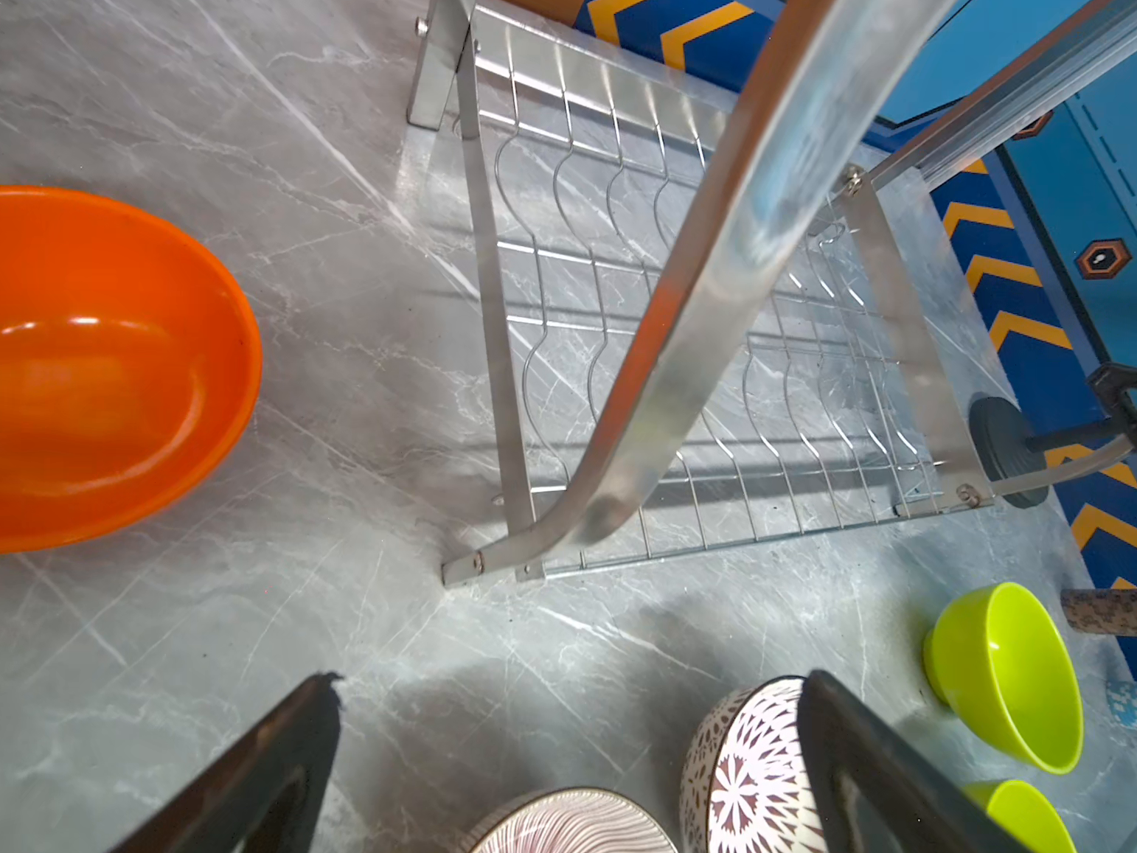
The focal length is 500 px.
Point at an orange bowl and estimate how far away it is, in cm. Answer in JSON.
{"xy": [57, 367], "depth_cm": 17.5}
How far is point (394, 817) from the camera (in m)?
0.199
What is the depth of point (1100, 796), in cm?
42.8
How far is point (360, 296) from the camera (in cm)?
26.1
